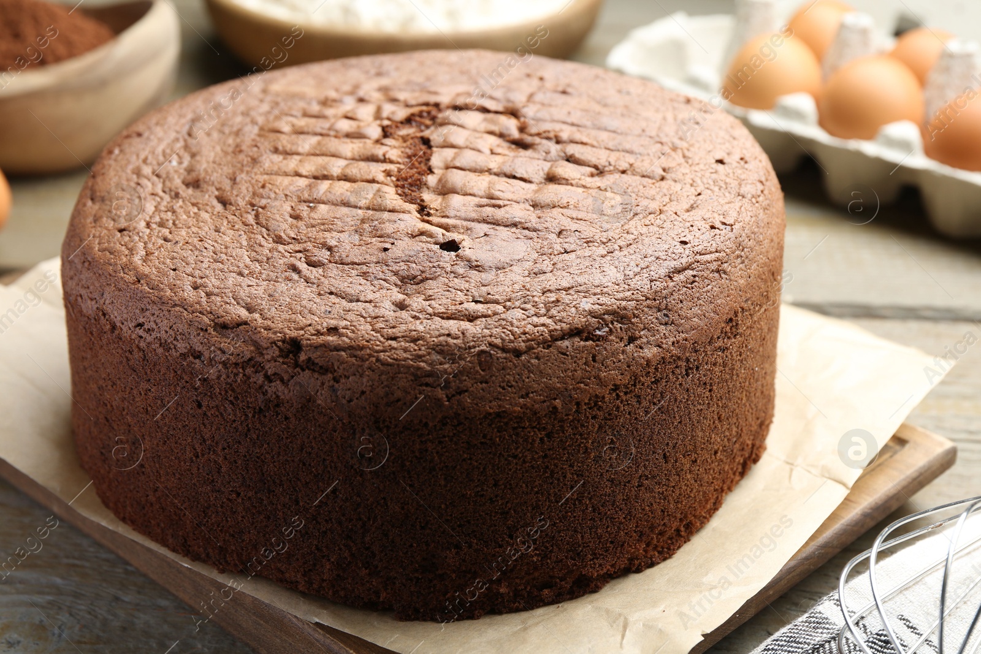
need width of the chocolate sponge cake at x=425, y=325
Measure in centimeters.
That'd be about 19.8cm.

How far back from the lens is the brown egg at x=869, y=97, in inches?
Roughly 25.0in.

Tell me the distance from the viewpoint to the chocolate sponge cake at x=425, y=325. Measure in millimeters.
Roughly 384mm from the viewpoint.

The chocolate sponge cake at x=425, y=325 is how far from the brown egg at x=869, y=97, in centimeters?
They're about 32.4cm apart.

